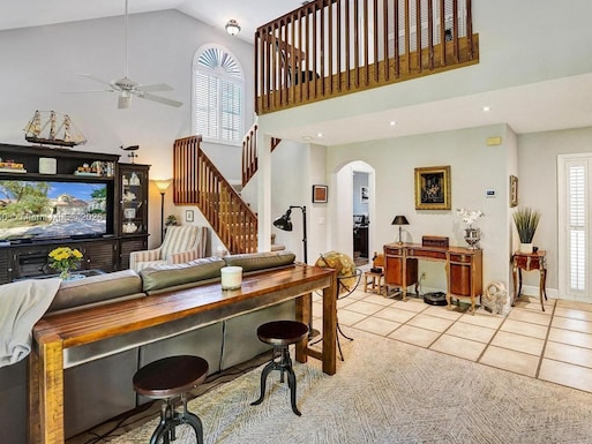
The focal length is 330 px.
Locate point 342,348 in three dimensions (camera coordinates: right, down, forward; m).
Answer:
(0.47, 1.26, 3.28)

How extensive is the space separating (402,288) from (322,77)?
317cm

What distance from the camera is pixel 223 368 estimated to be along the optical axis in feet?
8.96

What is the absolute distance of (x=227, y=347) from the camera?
2740 millimetres

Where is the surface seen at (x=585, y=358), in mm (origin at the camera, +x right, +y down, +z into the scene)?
(2708, 1272, 2875)

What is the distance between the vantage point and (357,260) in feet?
25.9

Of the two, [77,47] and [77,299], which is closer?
[77,299]

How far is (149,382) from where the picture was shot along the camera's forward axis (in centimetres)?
175

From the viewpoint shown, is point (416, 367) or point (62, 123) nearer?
point (416, 367)

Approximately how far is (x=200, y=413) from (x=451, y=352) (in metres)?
2.31

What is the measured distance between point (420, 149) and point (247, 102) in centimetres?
493

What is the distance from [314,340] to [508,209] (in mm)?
3075

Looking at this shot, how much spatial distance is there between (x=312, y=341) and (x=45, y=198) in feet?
15.3

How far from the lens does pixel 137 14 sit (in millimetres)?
6598

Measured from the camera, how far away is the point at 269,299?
7.40 feet

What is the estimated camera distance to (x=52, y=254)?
406cm

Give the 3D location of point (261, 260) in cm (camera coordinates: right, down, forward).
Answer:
(-28, 32, 280)

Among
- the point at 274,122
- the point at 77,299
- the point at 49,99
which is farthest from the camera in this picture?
the point at 49,99

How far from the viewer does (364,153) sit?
565 centimetres

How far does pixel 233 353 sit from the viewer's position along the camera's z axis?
2786mm

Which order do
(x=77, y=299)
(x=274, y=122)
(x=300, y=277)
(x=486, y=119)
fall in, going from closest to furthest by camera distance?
(x=77, y=299) → (x=300, y=277) → (x=486, y=119) → (x=274, y=122)

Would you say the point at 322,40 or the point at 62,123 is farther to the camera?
the point at 62,123

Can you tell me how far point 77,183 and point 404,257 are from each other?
531cm
